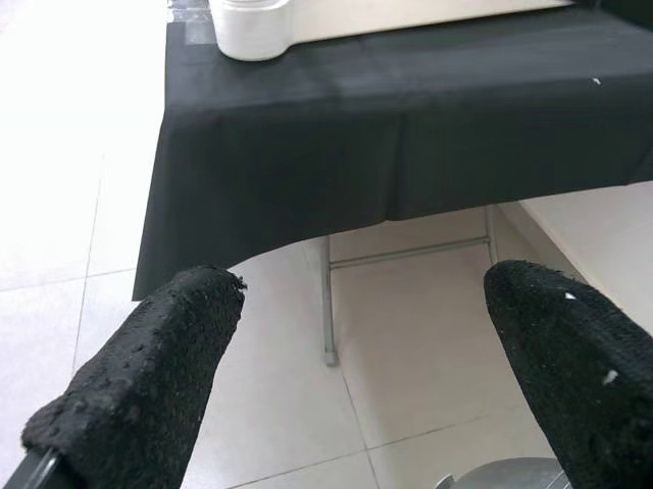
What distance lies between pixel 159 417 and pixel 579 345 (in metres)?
0.068

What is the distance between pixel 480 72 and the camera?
14.89 inches

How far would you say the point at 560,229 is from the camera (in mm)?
989

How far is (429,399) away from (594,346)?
0.861 metres

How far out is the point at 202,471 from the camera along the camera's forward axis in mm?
728

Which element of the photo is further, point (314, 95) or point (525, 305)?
point (314, 95)

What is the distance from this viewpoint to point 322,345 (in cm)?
90.9

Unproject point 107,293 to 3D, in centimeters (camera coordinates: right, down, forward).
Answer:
(-50.7, 11.6, 95.4)

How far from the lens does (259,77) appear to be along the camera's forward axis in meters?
0.359

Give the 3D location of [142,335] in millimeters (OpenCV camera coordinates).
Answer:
(-30, 15, 66)

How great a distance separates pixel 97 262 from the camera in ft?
3.319

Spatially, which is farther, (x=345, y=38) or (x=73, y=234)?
(x=73, y=234)

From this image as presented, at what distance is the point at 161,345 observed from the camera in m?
0.065

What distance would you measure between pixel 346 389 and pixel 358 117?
0.642 meters

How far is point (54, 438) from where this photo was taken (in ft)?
0.176

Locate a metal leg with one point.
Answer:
[327, 306]

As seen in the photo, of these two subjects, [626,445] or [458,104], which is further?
[458,104]

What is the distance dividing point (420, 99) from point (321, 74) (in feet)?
0.295
